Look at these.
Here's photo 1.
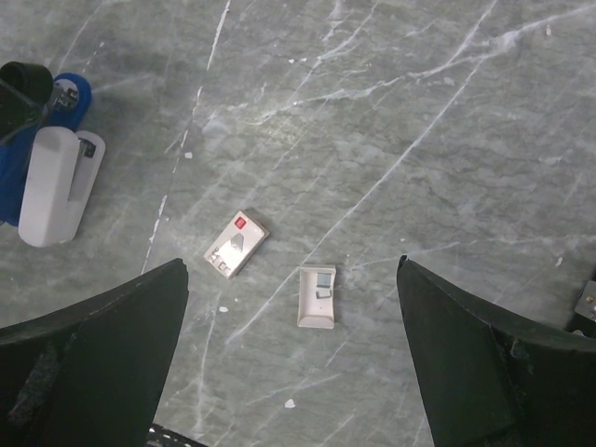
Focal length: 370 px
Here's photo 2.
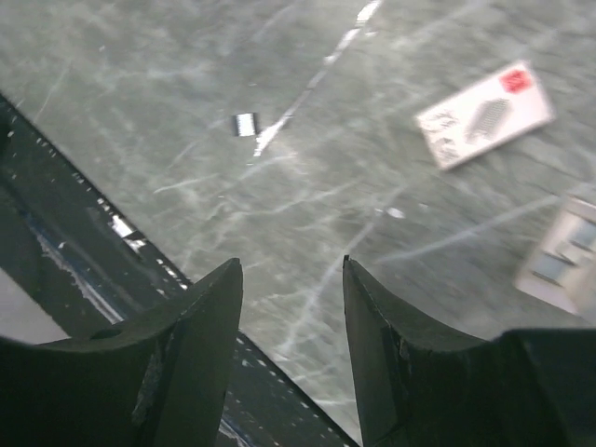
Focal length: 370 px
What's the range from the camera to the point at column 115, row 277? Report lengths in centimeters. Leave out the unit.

27.2

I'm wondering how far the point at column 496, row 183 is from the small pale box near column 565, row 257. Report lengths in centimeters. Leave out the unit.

5.3

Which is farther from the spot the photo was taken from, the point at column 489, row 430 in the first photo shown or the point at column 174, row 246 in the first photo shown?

point at column 174, row 246 in the first photo shown

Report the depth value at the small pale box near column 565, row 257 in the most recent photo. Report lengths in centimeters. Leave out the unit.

19.0

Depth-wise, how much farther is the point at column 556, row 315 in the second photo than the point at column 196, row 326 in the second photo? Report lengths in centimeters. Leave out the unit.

11.0

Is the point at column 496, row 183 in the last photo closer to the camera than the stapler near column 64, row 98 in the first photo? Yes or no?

Yes

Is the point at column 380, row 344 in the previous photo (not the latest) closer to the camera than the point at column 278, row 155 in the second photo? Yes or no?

No

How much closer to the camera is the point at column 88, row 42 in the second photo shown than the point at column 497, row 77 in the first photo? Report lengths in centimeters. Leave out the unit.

5.7

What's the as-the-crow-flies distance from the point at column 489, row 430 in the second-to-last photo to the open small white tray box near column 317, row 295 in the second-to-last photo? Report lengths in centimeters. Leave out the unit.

24.9

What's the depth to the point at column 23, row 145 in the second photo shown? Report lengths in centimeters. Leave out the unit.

26.9

